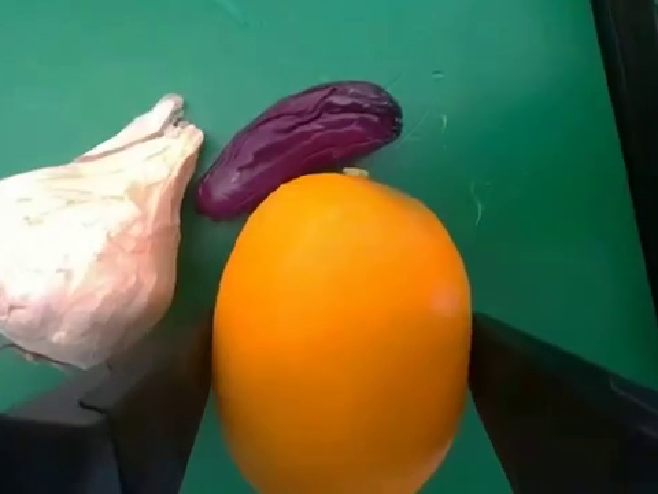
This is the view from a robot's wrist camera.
- jaws-to-purple vegetable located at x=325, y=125 translation (meters): left 0.00, up 0.05 and forward 0.02
- end effector tip to the orange fruit distance (meters): 0.03
